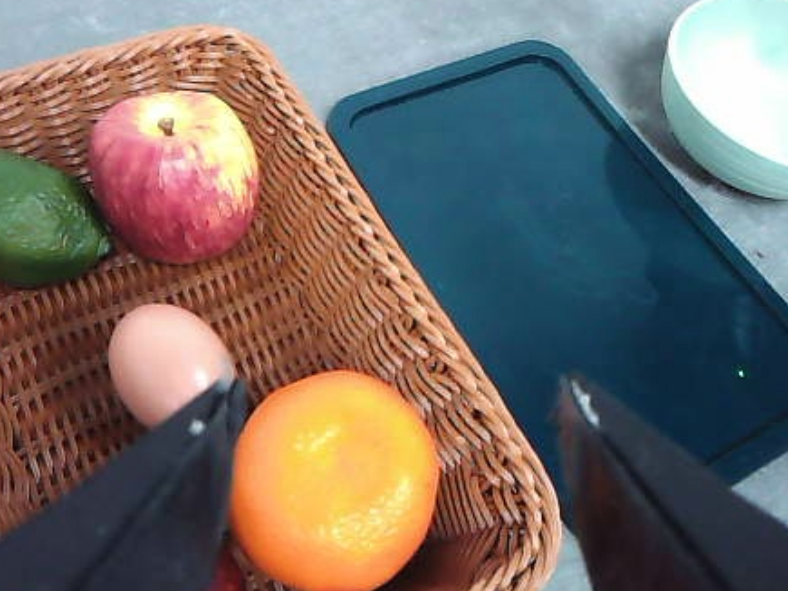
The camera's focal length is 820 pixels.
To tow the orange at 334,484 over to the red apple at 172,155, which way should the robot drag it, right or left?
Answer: Left.
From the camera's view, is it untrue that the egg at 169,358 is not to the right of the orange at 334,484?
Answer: No.
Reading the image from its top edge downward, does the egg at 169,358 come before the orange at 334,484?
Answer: Yes.
